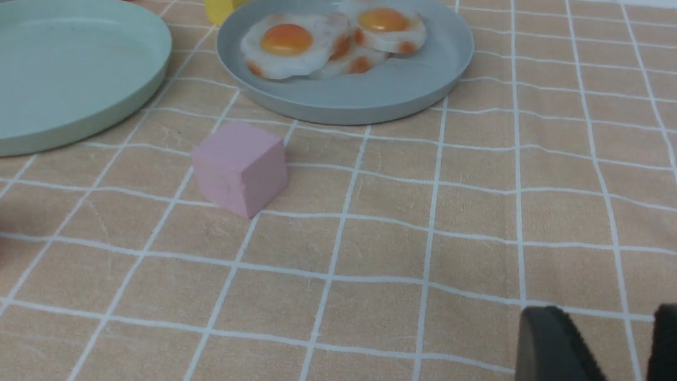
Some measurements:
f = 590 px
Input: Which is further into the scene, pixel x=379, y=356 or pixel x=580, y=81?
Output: pixel x=580, y=81
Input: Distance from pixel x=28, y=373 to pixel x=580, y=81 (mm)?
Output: 381
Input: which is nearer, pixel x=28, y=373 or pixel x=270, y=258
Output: pixel x=28, y=373
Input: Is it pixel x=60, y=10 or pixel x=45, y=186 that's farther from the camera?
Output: pixel x=60, y=10
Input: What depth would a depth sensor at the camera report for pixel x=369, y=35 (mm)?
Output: 439
